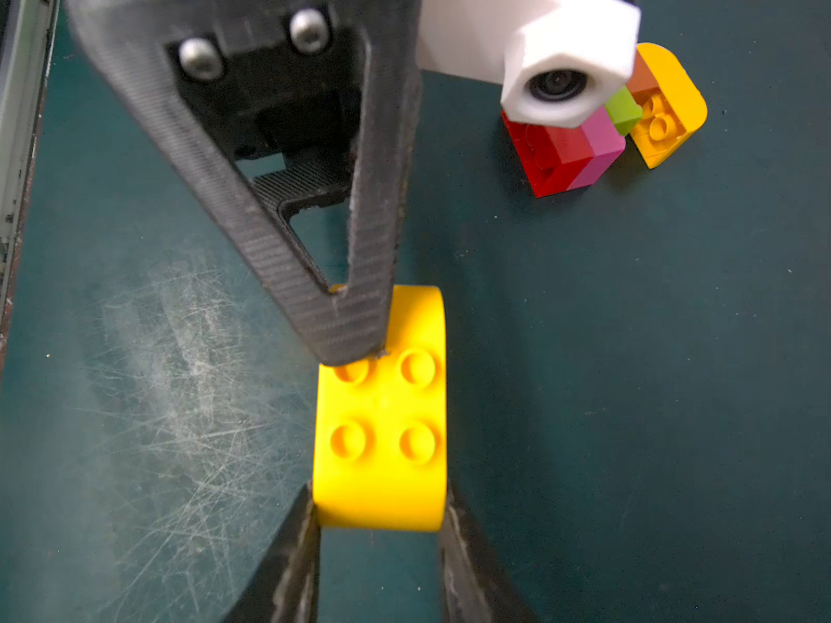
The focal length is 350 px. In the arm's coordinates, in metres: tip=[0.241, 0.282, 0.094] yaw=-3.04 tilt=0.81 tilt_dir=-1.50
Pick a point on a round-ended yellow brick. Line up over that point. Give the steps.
Round-ended yellow brick: pixel (381, 431)
Going straight down, the gripper lands at: (369, 506)
Error right in the picture ≈ 0.003 m
Error up in the picture ≈ 0.018 m
Picture right, in the arm's axes = (cos(yaw), sin(yaw)) = (cos(-3.04), sin(-3.04)) = (-0.995, -0.101)
Picture up, in the arm's axes = (-sin(yaw), cos(yaw)) = (0.101, -0.995)
Move = error right · picture right + error up · picture up = 0.003 · (-0.995, -0.101) + 0.018 · (0.101, -0.995) = (-0.001, -0.018) m
New position = tip + move = (0.241, 0.282) + (-0.001, -0.018) = (0.240, 0.264) m
Length of the move = √((-0.001)² + (-0.018)²) = 0.018 m
Lined up already (within 0.02 m)? 0.018 < 0.02, so yes
